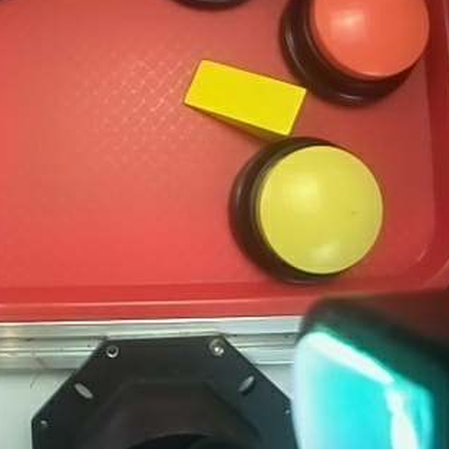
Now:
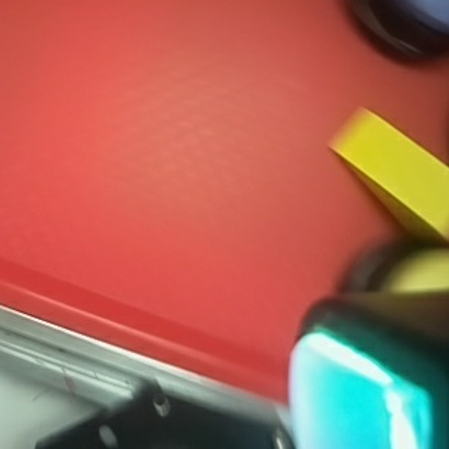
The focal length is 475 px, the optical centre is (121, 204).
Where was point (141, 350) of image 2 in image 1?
[89, 318]
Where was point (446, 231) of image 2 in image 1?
[293, 133]
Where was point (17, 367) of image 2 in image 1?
[3, 366]
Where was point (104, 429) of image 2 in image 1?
[78, 386]
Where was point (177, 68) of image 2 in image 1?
[39, 89]
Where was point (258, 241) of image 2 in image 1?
[152, 198]
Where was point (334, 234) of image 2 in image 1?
[212, 169]
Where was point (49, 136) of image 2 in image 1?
out of view
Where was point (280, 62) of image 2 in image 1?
[118, 51]
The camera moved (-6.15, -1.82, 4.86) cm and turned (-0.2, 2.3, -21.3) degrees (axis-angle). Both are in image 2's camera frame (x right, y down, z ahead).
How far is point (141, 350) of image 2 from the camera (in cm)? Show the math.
Match in image 1: (89, 318)
Lens distortion: small
Without the rotation = (89, 318) rotated by (0.2, -2.3, 21.3) degrees = (31, 294)
Disparity in x = 31 − 141 = -110 px
Pixels from centre = 31 − 121 = -90 px
Depth = (focal length × move right − pixels from centre × move ahead) / disparity = (475 × (-6.15) − (-90) × 4.86) / (-110) = (-2921.25 − (-437.4)) / (-110) = -2483.85 / (-110) = 22.6 cm
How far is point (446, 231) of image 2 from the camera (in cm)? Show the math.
Match in image 1: (293, 133)
Lens distortion: too large to triangulate
Estimated depth ≈ 21.8 cm
